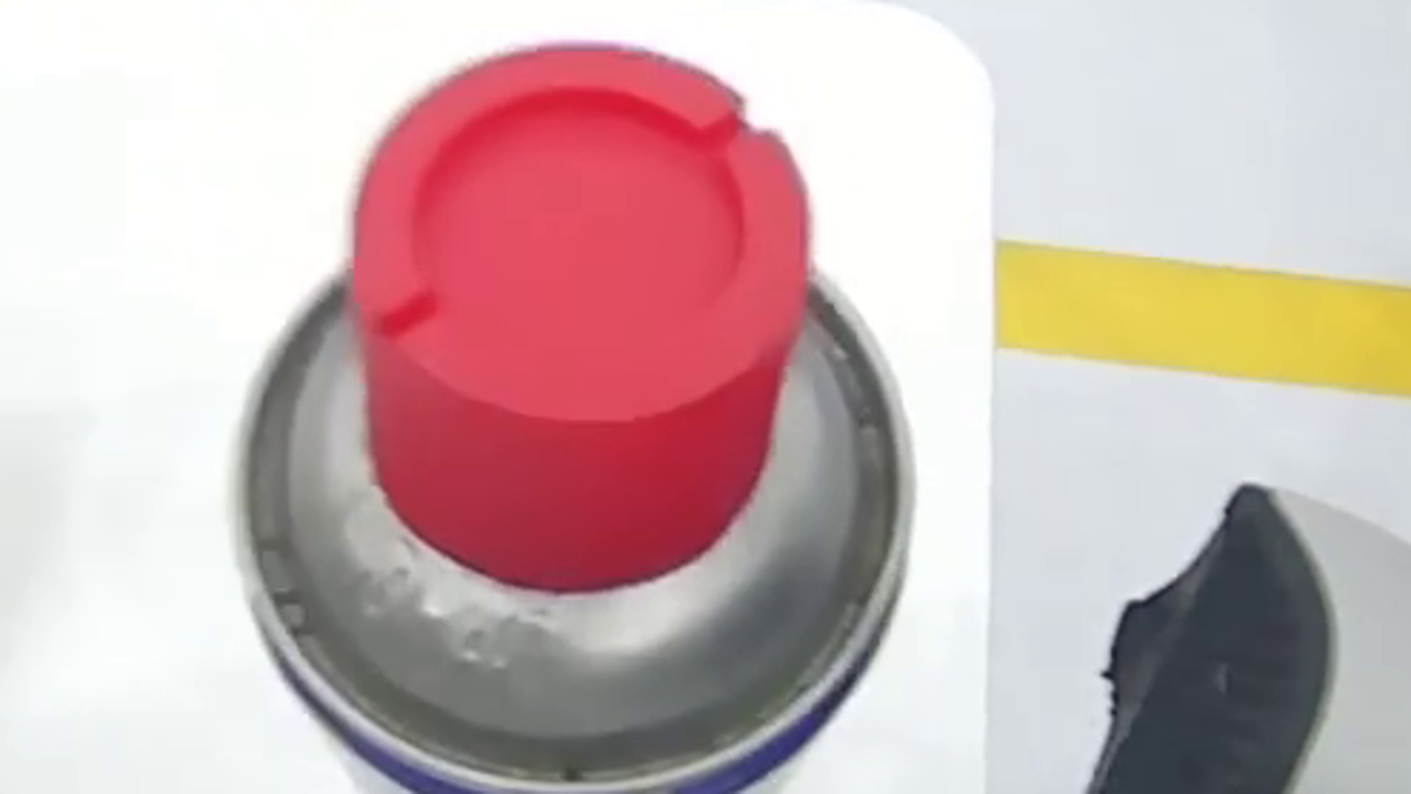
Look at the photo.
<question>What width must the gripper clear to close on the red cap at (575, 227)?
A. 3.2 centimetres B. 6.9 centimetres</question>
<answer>A.</answer>
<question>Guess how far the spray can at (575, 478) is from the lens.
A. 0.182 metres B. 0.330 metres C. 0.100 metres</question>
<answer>C.</answer>
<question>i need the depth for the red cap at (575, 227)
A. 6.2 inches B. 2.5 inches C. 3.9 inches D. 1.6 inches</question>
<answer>C.</answer>
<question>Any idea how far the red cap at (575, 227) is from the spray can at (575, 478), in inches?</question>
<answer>0.7 inches</answer>
